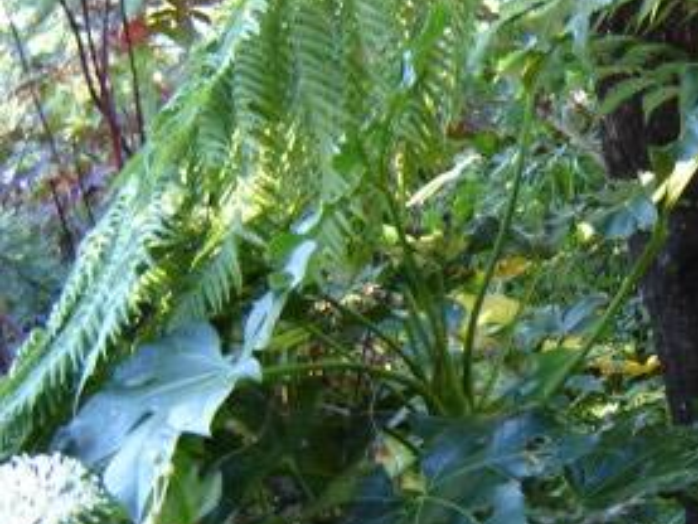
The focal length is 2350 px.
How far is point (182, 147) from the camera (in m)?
3.165
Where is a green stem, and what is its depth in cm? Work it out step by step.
Location: (497, 243)
Edge pixels: (462, 389), (535, 76)
Apparent size = √((535 − 462)² + (389 − 76)²) = 321 px
Physical size ≈ 44.2 cm
Distance = focal length × physical size / apparent size = 2350 × 44.2 / 321 = 323.6 cm
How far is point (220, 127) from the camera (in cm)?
315.0
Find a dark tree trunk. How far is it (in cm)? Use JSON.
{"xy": [684, 260], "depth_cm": 468.4}
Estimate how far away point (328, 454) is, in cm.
313.8
